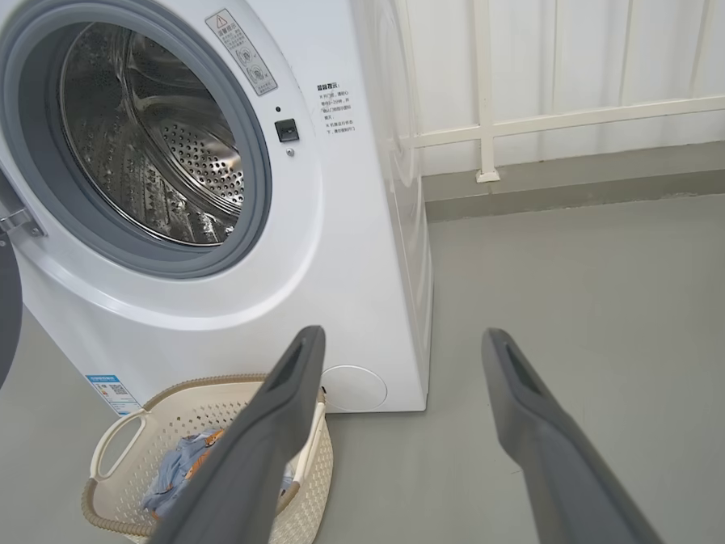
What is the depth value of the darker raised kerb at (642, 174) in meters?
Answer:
Approx. 1.036 m.
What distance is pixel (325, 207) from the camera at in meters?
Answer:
Approx. 0.438 m.
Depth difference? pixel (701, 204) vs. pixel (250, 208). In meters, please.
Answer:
Approx. 0.493 m.
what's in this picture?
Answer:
A robot gripper's view of an open front-load washer with a basket of clothes on the floor in front of it.
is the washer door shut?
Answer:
No, it's open.
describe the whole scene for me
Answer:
A white front-loading washing machine stands on a plain grey floor with its door open, and a cream laundry basket with some clothes in it sits in front. A white railing runs along a pale wall behind, above a raised grey kerb. Two grey gripper fingers reach in from the bottom of the view.
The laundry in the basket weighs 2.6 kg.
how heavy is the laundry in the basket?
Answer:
2.6 kg
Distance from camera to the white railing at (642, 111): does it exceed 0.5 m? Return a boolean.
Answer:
True
